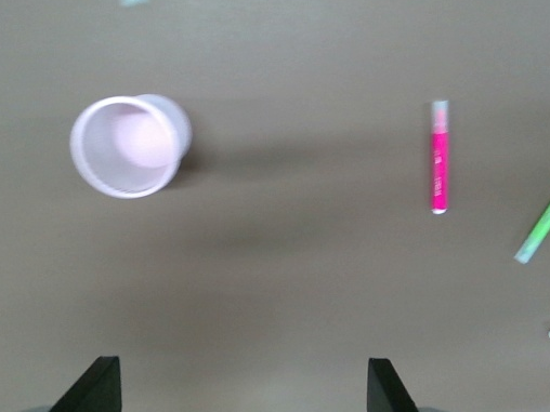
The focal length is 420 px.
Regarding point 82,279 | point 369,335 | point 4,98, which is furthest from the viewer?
point 369,335

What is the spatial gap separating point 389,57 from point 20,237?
46.8 cm

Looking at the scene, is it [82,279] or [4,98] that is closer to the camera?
[4,98]

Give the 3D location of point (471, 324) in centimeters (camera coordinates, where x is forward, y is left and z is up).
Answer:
(56.4, -26.5, -16.1)

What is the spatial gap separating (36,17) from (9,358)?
424 millimetres

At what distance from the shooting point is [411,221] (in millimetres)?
510

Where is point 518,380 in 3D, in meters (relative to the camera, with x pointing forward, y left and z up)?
(0.600, -0.350, -0.251)

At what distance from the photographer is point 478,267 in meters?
0.54

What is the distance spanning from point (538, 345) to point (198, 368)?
1.549 ft

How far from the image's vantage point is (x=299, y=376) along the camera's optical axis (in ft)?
1.89

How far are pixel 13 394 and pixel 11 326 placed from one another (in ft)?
0.36

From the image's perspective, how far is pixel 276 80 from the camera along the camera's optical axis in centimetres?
44.9

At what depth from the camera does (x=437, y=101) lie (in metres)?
0.47

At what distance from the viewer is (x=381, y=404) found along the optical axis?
13.0cm

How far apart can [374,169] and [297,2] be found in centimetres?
19.8

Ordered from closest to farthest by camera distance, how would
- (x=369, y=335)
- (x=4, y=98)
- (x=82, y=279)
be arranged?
(x=4, y=98) → (x=82, y=279) → (x=369, y=335)

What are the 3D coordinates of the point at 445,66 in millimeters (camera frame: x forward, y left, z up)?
(454, -184, 151)

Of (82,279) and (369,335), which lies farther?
(369,335)

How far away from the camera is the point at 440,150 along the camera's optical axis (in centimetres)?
47.9

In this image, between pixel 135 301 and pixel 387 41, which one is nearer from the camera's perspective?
pixel 387 41

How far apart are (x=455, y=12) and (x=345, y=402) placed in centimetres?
51.7

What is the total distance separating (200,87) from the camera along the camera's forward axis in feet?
1.47

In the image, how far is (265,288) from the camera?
529 mm
